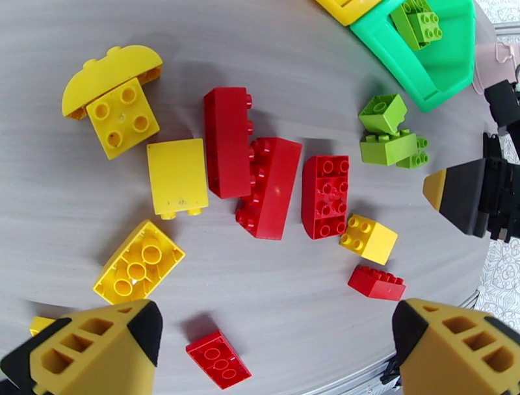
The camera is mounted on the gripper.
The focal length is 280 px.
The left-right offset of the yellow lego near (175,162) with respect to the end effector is 5.1 cm to the left.
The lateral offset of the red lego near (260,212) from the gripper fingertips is 0.6 cm to the left.
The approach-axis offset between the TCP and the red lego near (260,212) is 8.6 cm.
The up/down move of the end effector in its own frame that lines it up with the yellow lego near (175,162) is 3.4 cm up.
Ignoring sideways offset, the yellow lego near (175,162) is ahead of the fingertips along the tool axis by 7.4 cm.
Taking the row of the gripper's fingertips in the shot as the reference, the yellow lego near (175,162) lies above it.
